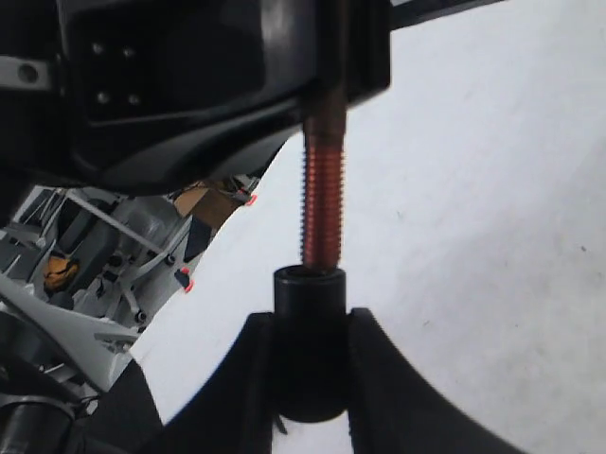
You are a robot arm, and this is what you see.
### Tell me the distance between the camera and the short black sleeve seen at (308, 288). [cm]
The short black sleeve seen at (308, 288) has a depth from the camera of 10.5 cm.

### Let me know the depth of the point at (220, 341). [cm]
The point at (220, 341) lies at roughly 51.6 cm from the camera.

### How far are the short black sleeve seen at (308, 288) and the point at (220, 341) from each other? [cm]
The vector from the short black sleeve seen at (308, 288) to the point at (220, 341) has a length of 44.2 cm.

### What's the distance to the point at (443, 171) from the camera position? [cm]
The camera sees the point at (443, 171) at a depth of 43.1 cm.

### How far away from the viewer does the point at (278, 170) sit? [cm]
The point at (278, 170) appears at a camera distance of 68.1 cm.

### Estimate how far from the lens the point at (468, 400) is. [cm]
The z-distance from the camera to the point at (468, 400) is 28.9 cm.

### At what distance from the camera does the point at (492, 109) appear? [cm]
The distance between the lens and the point at (492, 109) is 43.6 cm.

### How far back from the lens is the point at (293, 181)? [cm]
The camera depth at the point at (293, 181) is 62.9 cm.

